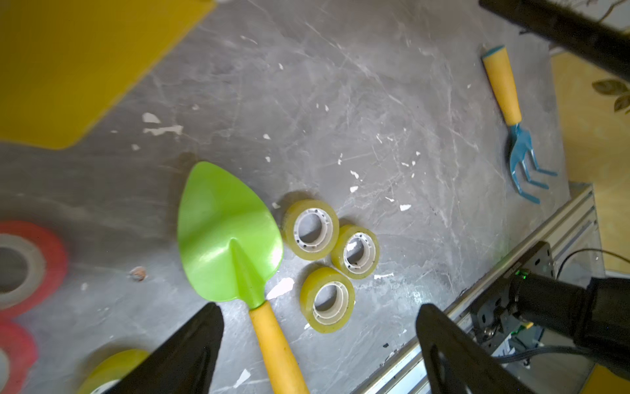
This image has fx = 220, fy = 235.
How far is pixel x=423, y=345 from me, looking through this camera in centimeters? -> approx. 9.0 cm
camera to the green trowel at x=228, y=235 distance pls
In centimeters, please. -> approx. 17.3 cm
depth of pixel x=299, y=221
In centimeters, please. -> approx. 18.5 cm
Depth of pixel x=313, y=309 from the viewer in centimeters? -> approx. 19.2 cm
depth of pixel x=375, y=151
In centimeters, please. -> approx. 23.4 cm
Please determine how far apart pixel x=100, y=308 and the green trowel at x=228, y=235 are. In centimeters, please. -> approx. 8.9 cm
Estimate the camera's range to pixel x=448, y=69. In centimeters, please. -> approx. 27.9 cm
Find the real distance, not the image one, between pixel x=313, y=309 and pixel x=149, y=142. In centimeters, please. -> approx. 17.7 cm
